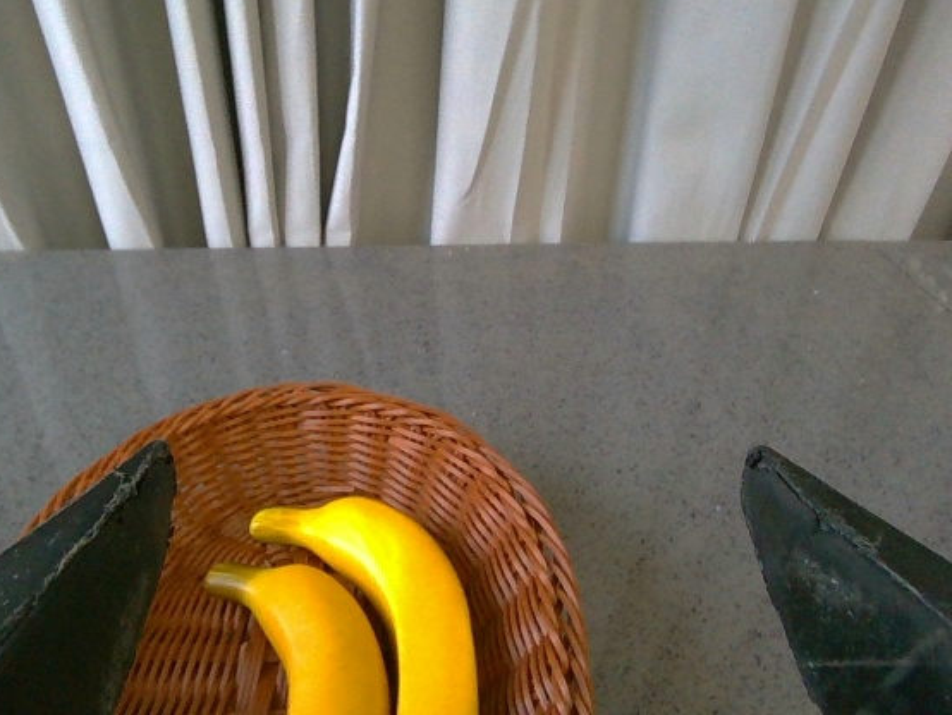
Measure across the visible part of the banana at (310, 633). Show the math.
Real size: about 3.7 cm
Opposite edges: (279, 655), (356, 604)
Size in the image = sqrt((356 - 279)^2 + (655 - 604)^2) = 92 px
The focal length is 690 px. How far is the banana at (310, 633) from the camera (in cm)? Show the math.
Distance from the camera = focal length * real size / size in the image = 690 * 3.7 / 92 = 27.8 cm
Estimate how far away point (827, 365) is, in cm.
48.6
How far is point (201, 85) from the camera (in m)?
0.57
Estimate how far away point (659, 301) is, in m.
0.56
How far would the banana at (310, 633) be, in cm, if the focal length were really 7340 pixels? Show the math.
Distance from the camera = focal length * real size / size in the image = 7340 * 3.7 / 92 = 295.2 cm
